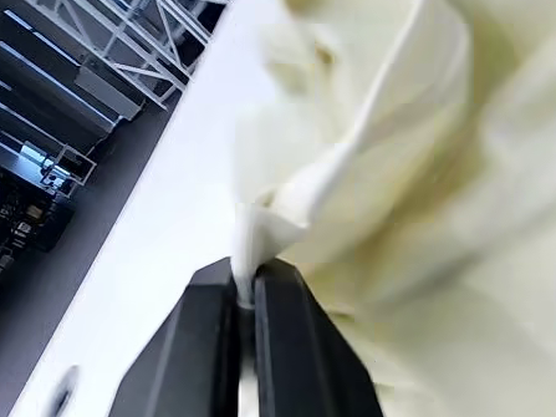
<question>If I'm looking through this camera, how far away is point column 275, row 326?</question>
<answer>6.4 cm</answer>
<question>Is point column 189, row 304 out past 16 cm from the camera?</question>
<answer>No</answer>
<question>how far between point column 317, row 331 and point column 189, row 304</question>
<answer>2.4 cm</answer>
